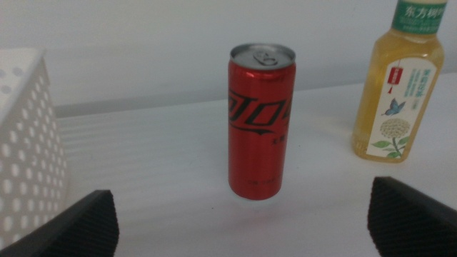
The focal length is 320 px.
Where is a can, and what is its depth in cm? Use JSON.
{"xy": [260, 121], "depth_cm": 27.0}
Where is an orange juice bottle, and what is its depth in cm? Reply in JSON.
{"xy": [398, 85], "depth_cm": 31.8}
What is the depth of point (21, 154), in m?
0.23
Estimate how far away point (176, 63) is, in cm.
51.5
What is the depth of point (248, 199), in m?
0.33
